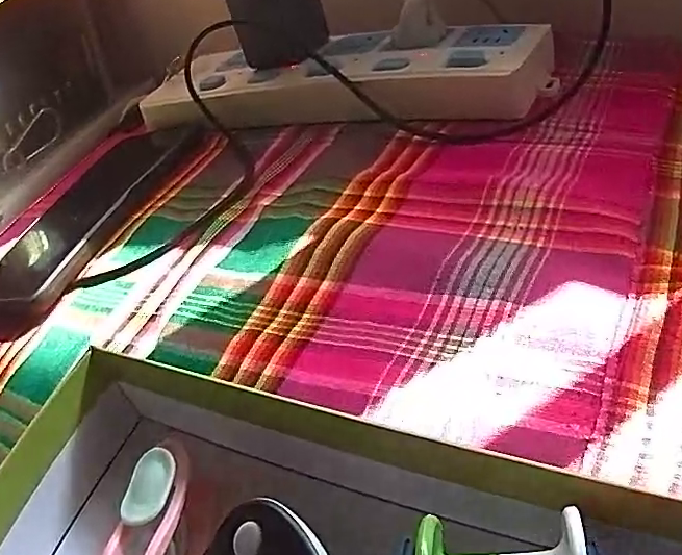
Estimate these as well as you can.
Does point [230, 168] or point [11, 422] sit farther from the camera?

Point [230, 168]

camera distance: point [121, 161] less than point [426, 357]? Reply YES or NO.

NO

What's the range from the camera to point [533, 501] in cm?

12.0 centimeters

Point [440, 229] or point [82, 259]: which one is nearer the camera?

Point [440, 229]

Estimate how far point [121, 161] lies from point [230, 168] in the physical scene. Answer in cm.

8.5 centimeters

